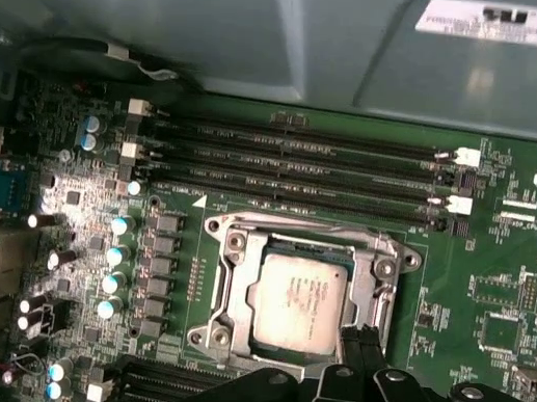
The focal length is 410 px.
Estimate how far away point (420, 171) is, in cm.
18.8
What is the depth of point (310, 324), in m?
0.187
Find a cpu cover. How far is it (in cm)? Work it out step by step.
Location: (302, 241)
Endpoints: (214, 284), (392, 314)
Span in the image = √((392 − 214)² + (314 − 284)²) = 181 px
Actual span ≈ 8.3 cm
Depth = focal length × actual span / span in the image = 410 × 8.3 / 181 = 18.8 cm
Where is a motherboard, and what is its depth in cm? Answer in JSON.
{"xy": [489, 300], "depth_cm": 18.6}
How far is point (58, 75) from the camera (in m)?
0.183
